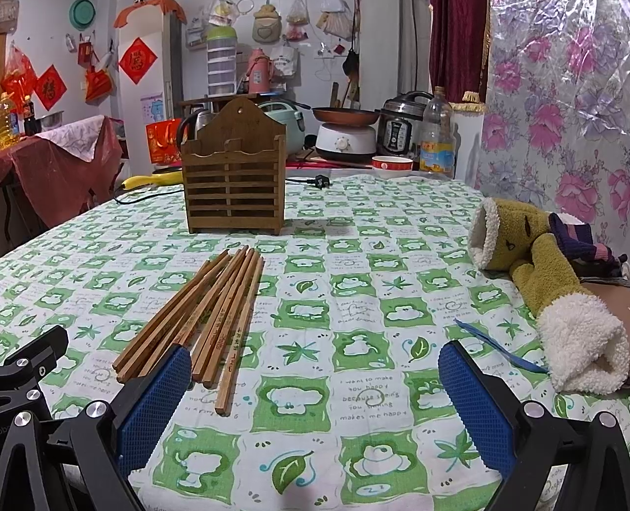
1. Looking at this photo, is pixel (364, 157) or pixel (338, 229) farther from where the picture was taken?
pixel (364, 157)
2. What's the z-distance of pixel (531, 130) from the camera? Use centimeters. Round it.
51 cm
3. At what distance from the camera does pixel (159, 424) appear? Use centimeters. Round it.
8 cm
